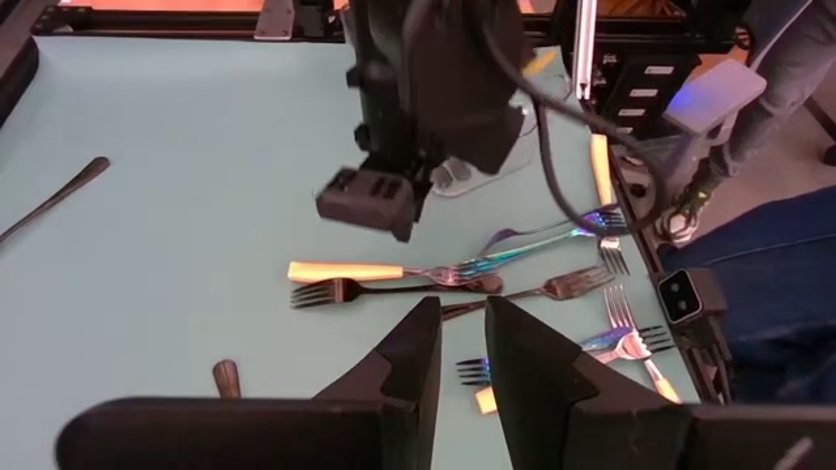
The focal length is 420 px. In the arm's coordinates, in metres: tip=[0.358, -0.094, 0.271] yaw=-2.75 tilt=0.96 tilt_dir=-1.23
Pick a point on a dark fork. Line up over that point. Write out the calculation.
Dark fork: pixel (335, 291)
Going straight down, the gripper lands at: (411, 460)
Error right in the picture ≈ -0.075 m
Error up in the picture ≈ 0.139 m
Picture right, in the arm's axes = (cos(yaw), sin(yaw)) = (cos(-2.75), sin(-2.75)) = (-0.924, -0.382)
Picture up, in the arm's axes = (-sin(yaw), cos(yaw)) = (0.382, -0.924)
Move = error right · picture right + error up · picture up = -0.075 · (-0.924, -0.382) + 0.139 · (0.382, -0.924) = (0.122, -0.100) m
Target = tip + move = (0.358, -0.094) + (0.122, -0.100) = (0.480, -0.194) m
Length of the move = √(0.122² + (-0.100)²) = 0.158 m
Lined up before the move (within 0.02 m)? 0.158 ≥ 0.02, so no
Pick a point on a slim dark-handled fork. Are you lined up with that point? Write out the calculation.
Slim dark-handled fork: pixel (572, 285)
Going straight down, the gripper lands at: (411, 460)
Error right in the picture ≈ 0.158 m
Error up in the picture ≈ 0.158 m
Picture right, in the arm's axes = (cos(yaw), sin(yaw)) = (cos(-2.75), sin(-2.75)) = (-0.924, -0.382)
Picture up, in the arm's axes = (-sin(yaw), cos(yaw)) = (0.382, -0.924)
Move = error right · picture right + error up · picture up = 0.158 · (-0.924, -0.382) + 0.158 · (0.382, -0.924) = (-0.086, -0.206) m
Target = tip + move = (0.358, -0.094) + (-0.086, -0.206) = (0.272, -0.300) m
Length of the move = √((-0.086)² + (-0.206)²) = 0.223 m
Lined up (within 0.02 m)? 0.223 ≥ 0.02, so no
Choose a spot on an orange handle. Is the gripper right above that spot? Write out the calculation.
Orange handle: pixel (303, 272)
Going straight down, the gripper lands at: (411, 460)
Error right in the picture ≈ -0.107 m
Error up in the picture ≈ 0.159 m
Picture right, in the arm's axes = (cos(yaw), sin(yaw)) = (cos(-2.75), sin(-2.75)) = (-0.924, -0.382)
Picture up, in the arm's axes = (-sin(yaw), cos(yaw)) = (0.382, -0.924)
Move = error right · picture right + error up · picture up = -0.107 · (-0.924, -0.382) + 0.159 · (0.382, -0.924) = (0.160, -0.106) m
Target = tip + move = (0.358, -0.094) + (0.160, -0.106) = (0.518, -0.200) m
Length of the move = √(0.160² + (-0.106)²) = 0.192 m
Lined up (within 0.02 m)? 0.192 ≥ 0.02, so no
